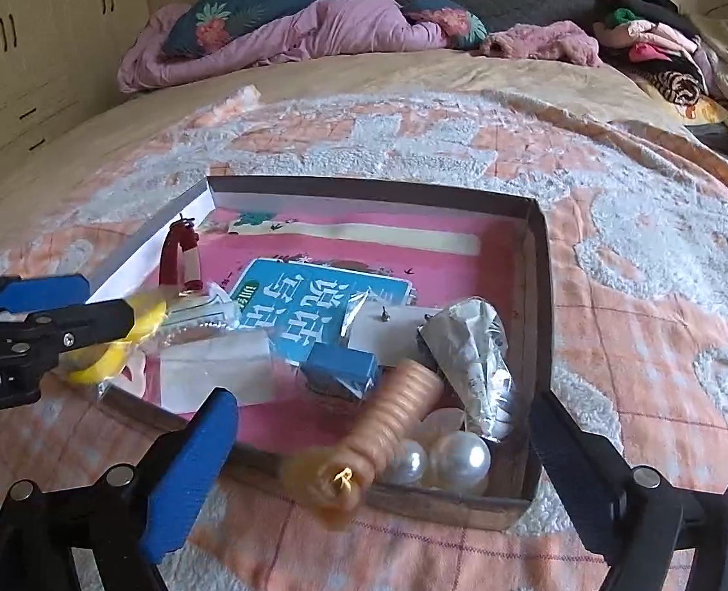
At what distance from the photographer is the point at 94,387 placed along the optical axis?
0.543ft

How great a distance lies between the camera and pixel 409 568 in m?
0.134

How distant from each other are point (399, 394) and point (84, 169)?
0.788 m

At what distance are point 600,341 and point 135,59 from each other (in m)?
1.834

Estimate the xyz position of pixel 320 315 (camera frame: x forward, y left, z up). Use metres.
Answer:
(0.243, 0.027, -0.012)

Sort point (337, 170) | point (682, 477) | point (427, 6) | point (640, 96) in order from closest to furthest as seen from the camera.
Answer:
point (682, 477) → point (337, 170) → point (640, 96) → point (427, 6)

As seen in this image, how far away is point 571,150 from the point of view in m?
0.438

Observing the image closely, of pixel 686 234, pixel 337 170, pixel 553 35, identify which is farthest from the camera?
pixel 553 35

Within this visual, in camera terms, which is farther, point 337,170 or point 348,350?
point 337,170

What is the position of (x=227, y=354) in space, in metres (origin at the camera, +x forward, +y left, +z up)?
(0.202, 0.074, -0.032)

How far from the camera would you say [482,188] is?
36.5cm

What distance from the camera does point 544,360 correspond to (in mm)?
167

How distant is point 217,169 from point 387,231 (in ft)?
0.852

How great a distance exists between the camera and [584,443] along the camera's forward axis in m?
0.077

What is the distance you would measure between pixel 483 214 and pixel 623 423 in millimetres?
187

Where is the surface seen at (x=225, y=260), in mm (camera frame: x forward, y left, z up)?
(301, 111, 28)

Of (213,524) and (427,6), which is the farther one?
(427,6)

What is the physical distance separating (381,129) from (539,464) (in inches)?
19.23

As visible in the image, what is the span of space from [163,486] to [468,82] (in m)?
0.917

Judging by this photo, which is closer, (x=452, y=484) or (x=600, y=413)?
(x=452, y=484)

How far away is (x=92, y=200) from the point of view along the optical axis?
0.460 m

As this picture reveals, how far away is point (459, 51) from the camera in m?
1.179

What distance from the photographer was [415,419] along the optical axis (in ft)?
0.485
